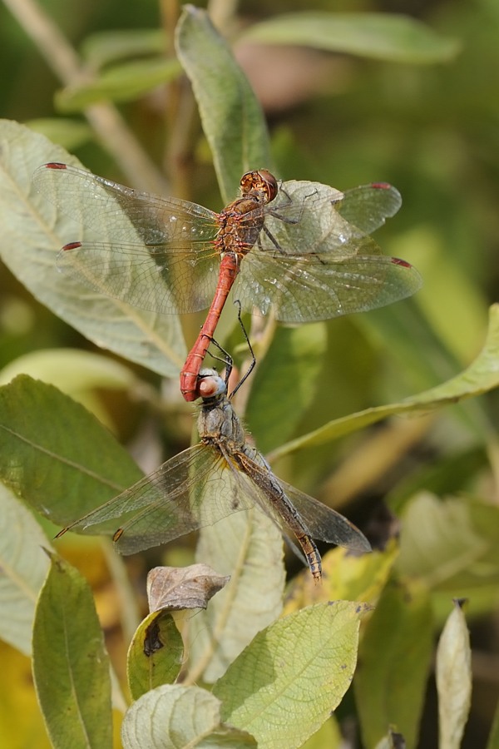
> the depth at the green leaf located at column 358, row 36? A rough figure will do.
Approximately 275mm.
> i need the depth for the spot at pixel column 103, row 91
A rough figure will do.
Approximately 247mm.
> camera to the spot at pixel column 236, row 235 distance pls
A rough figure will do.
Approximately 230mm.
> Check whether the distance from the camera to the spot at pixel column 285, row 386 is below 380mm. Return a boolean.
True
